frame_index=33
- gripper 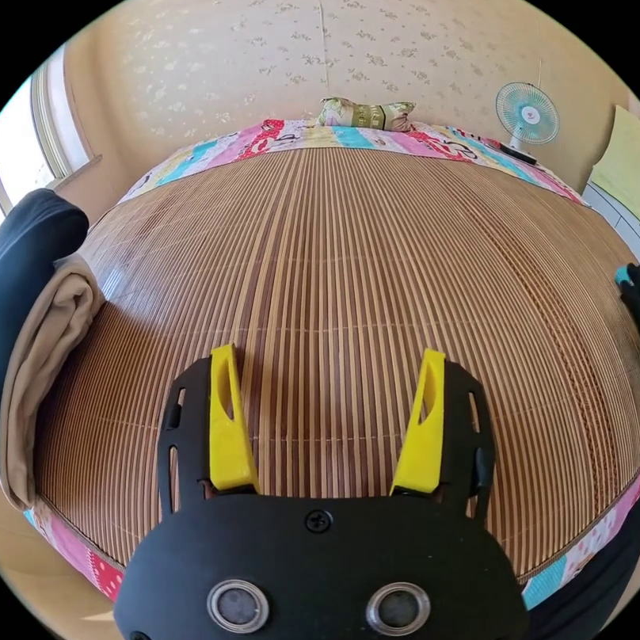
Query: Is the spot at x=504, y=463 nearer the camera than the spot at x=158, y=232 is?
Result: Yes
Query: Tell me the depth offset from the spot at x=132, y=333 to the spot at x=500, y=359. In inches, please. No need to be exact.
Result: -2 inches
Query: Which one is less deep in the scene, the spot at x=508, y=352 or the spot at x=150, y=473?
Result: The spot at x=150, y=473
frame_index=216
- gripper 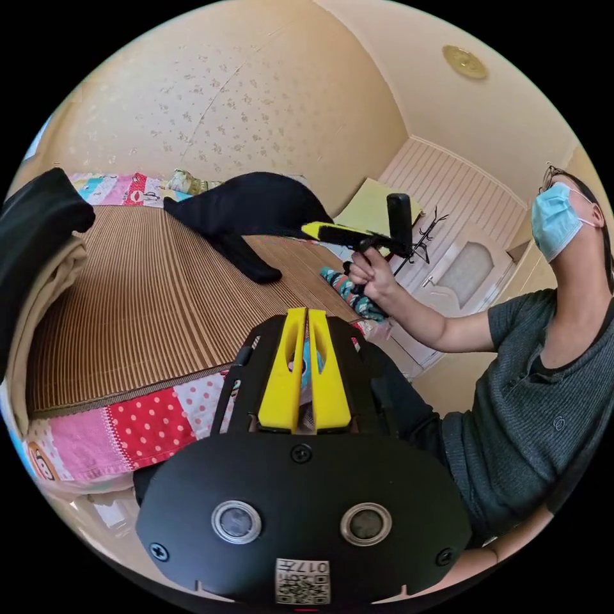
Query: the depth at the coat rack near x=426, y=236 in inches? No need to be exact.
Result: 80 inches
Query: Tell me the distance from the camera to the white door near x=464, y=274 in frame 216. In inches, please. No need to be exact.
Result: 77 inches
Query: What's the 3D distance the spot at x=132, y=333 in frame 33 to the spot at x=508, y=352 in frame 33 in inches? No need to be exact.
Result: 16 inches
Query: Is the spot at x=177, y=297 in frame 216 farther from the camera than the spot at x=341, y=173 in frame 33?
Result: No
